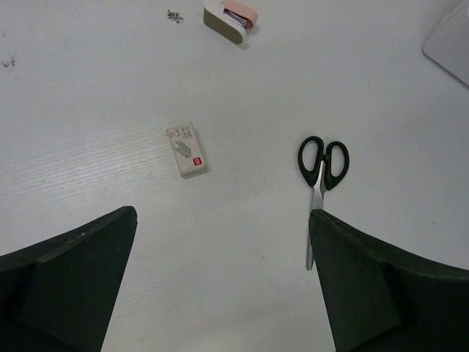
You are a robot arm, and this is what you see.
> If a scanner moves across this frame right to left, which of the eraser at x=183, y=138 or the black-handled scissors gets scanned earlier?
the black-handled scissors
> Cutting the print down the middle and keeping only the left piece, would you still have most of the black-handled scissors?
no
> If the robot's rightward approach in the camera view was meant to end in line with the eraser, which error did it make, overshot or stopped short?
overshot
